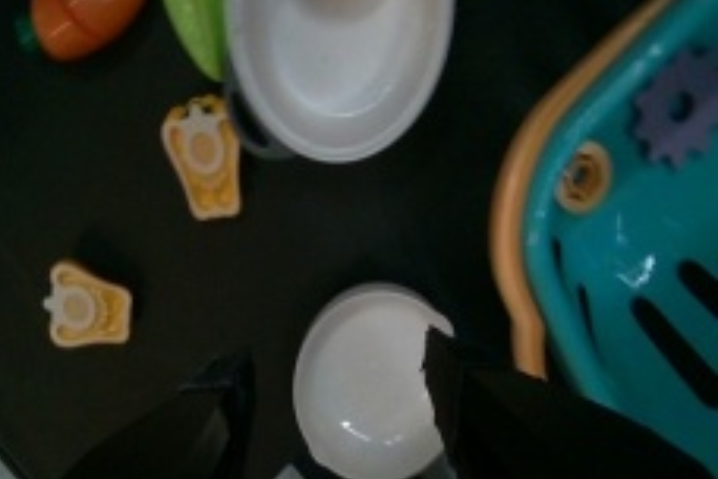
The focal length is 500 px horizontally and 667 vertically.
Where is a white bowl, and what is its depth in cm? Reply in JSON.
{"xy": [332, 77], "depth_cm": 31.5}
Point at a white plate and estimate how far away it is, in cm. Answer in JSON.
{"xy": [363, 408], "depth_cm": 36.9}
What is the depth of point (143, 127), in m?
0.333
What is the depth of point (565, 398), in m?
0.097
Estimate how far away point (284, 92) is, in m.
0.312
